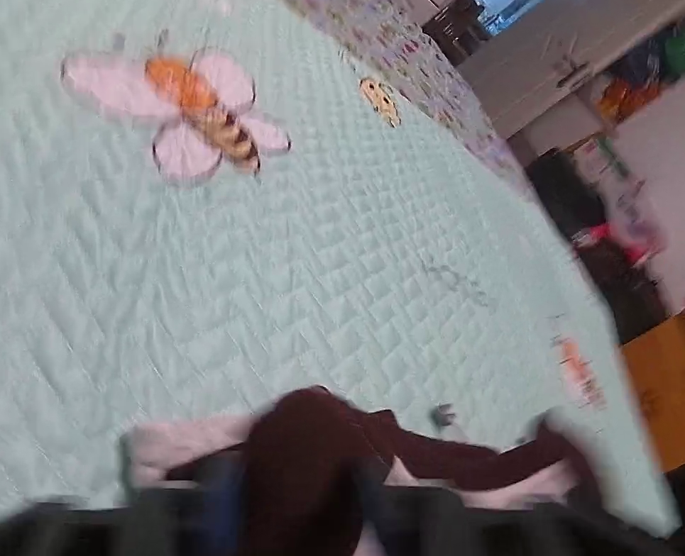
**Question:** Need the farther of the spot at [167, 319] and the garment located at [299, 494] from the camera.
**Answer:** It's the spot at [167, 319].

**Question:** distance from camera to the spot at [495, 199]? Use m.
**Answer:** Close to 0.805 m.

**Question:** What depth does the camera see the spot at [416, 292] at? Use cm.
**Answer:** Looks like 40.8 cm.

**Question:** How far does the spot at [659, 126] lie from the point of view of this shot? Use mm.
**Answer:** It's 2126 mm away.

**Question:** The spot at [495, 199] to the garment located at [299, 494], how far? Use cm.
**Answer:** Around 73.4 cm, point to point.

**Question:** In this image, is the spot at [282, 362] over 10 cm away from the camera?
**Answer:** Yep

